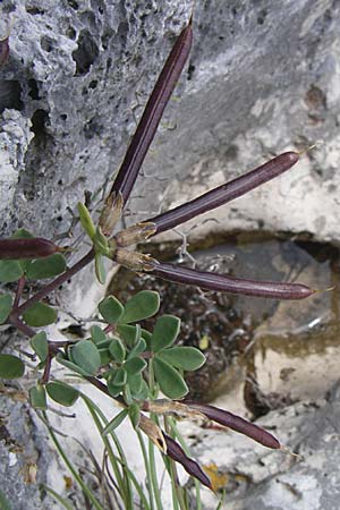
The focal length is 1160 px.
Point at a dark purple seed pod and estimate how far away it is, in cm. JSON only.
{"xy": [153, 116], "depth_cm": 21.5}
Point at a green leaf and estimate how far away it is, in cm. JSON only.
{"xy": [183, 357], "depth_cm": 21.7}
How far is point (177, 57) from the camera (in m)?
0.217
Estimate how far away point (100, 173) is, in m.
0.273
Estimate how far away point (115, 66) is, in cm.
23.7
